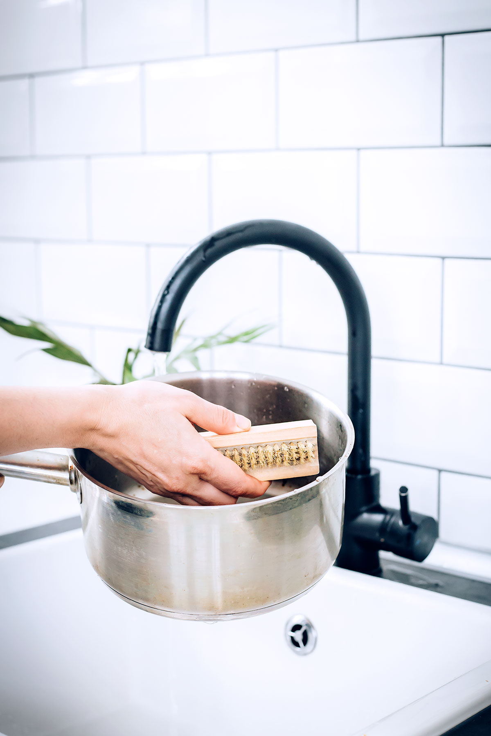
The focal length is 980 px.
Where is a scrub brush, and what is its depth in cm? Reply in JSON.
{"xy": [272, 449], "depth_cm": 70.4}
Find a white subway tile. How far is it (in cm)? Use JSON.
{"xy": [361, 94], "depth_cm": 94.9}
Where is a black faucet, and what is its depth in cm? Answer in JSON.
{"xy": [358, 473], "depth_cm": 88.1}
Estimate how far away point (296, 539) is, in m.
0.65
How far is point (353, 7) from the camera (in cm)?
94.0
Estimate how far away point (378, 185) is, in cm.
95.4
